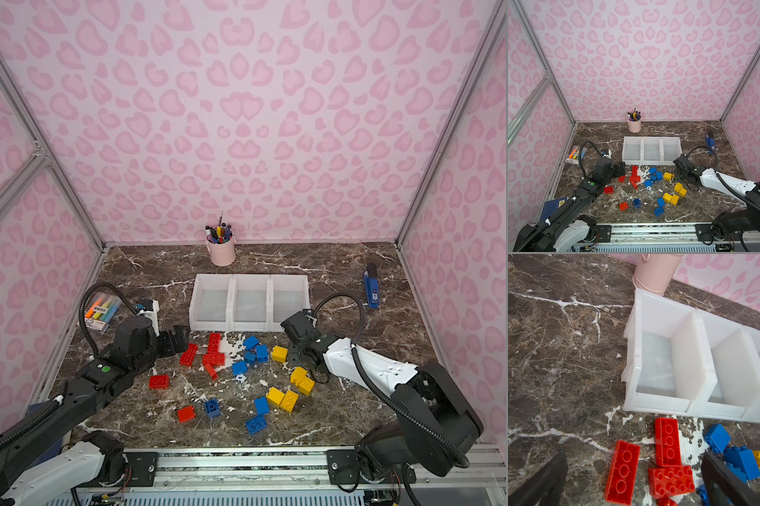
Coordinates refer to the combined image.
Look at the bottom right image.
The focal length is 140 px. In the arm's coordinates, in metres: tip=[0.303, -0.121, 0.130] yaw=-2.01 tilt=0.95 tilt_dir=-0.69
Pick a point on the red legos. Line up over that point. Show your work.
Red legos: pixel (667, 441)
Spot straight below the gripper: (603, 457)
Gap right in the image ≈ 0.095 m
Gap up in the image ≈ 0.018 m
Image right, in the arm's axes = (cos(yaw), sin(yaw)) = (cos(-2.01), sin(-2.01)) = (-0.425, -0.905)
Image up, in the arm's axes = (-sin(yaw), cos(yaw)) = (0.905, -0.425)
Move = gap right × image right + gap up × image up = 0.095 × (-0.425, -0.905) + 0.018 × (0.905, -0.425) = (-0.024, -0.094) m
Goal = tip + move = (0.303, -0.121) + (-0.024, -0.094) = (0.279, -0.215) m
Length of the move = √((-0.024)² + (-0.094)²) = 0.097 m
Lined up before moving (within 0.02 m)? 0.097 ≥ 0.02, so no
